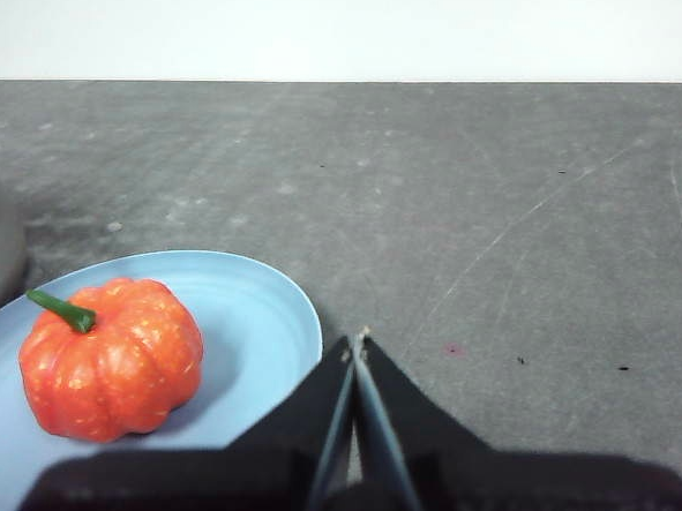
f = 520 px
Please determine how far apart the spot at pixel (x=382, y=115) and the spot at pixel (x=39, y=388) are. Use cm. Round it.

The distance is about 49 centimeters.

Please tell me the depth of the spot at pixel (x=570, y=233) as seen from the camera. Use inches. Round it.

Roughly 15 inches.

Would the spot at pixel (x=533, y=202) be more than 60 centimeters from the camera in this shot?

no

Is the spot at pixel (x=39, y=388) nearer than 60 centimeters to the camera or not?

yes

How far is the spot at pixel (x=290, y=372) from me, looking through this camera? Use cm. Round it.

The depth is 28 centimeters.

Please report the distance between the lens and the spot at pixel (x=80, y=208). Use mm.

It's about 466 millimeters away.

